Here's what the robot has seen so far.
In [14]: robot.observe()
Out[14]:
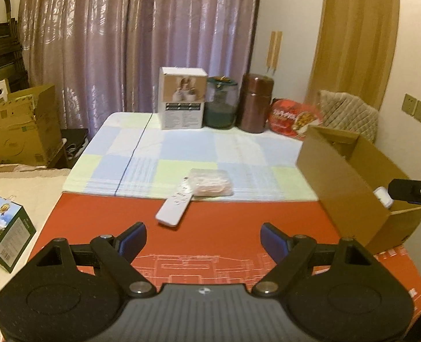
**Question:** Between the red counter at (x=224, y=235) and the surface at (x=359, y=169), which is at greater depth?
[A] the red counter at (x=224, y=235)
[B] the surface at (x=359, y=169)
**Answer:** B

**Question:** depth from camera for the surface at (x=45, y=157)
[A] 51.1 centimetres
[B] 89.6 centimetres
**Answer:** B

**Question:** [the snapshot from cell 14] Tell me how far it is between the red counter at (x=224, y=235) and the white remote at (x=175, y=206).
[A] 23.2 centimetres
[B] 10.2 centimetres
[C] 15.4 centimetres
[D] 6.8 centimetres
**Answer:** B

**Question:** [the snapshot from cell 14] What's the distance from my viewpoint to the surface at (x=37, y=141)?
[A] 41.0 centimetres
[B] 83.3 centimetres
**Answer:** B

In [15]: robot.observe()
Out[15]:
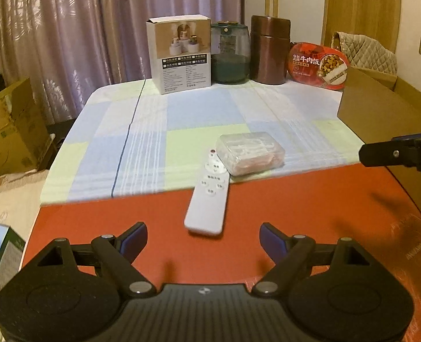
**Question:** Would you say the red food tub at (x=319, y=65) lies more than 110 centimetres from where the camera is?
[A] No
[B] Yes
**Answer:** A

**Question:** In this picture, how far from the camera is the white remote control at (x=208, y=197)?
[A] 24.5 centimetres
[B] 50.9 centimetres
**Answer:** A

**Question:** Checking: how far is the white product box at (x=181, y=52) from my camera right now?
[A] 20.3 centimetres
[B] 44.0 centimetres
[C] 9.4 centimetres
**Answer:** B

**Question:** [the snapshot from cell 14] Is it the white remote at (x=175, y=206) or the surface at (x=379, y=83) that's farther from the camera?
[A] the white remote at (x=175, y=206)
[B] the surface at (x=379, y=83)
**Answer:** B

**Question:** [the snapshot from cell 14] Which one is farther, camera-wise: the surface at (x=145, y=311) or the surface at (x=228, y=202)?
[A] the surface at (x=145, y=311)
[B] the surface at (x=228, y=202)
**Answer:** B

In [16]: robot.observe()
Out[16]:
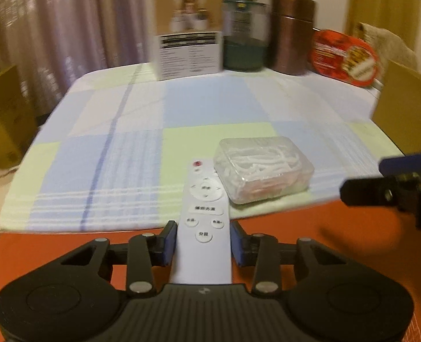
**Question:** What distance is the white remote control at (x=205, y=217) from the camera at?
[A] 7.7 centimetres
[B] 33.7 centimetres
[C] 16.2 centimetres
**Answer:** C

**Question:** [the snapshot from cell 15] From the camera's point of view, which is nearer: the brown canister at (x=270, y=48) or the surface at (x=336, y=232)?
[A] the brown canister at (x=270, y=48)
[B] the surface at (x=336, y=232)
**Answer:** B

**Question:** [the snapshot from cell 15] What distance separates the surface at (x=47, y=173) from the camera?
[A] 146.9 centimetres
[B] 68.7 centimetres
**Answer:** B

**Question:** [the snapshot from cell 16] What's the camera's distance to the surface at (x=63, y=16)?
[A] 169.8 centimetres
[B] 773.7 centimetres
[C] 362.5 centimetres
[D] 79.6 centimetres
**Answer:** D

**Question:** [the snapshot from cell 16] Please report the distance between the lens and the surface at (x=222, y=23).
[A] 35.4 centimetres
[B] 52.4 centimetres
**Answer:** A

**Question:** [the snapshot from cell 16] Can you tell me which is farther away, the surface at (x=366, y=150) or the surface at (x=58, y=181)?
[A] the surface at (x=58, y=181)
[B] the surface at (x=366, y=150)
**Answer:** B

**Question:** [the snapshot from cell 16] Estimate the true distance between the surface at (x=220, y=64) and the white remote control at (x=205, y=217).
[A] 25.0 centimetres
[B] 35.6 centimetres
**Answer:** B

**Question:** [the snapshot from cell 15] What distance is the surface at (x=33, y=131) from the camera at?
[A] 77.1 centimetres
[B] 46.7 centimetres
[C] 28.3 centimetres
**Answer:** A

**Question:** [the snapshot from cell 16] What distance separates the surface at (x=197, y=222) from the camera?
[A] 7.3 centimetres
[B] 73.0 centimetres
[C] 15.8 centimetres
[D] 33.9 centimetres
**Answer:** C

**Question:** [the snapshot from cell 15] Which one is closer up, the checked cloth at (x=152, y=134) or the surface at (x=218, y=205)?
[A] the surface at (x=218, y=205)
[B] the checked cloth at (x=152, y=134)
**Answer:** A

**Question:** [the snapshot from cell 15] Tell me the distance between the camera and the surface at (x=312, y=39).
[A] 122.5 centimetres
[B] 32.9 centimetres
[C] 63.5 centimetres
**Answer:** C

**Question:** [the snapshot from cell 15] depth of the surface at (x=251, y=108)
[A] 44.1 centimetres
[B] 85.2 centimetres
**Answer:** A

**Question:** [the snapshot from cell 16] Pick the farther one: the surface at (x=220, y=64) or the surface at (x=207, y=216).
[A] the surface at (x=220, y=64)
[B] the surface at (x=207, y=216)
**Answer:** A

